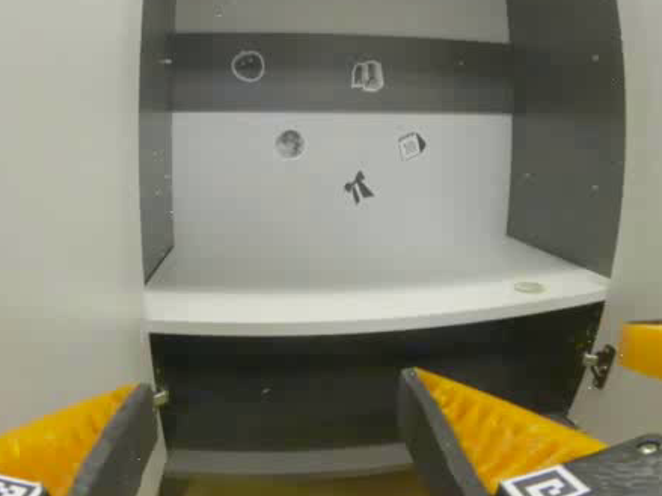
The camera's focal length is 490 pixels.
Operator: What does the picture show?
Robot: A gripper reaches toward an open cabinet with a pale shelf and several small pictures on its back wall.
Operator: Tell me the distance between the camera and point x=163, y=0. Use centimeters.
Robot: around 46.1 centimetres
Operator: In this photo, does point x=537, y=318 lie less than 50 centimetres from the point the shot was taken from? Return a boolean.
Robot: false
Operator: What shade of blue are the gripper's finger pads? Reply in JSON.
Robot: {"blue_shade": null, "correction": "The finger pads are orange, not blue."}
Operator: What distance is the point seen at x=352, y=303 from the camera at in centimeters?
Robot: around 42.7 centimetres
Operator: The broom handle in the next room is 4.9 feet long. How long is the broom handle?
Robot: The broom handle is 4.9 feet long.
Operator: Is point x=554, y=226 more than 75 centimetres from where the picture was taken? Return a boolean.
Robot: false
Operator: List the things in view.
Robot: Open cabinet, shelf, stickers or printed pictures, hinge, gripper fingers, black-and-white markers
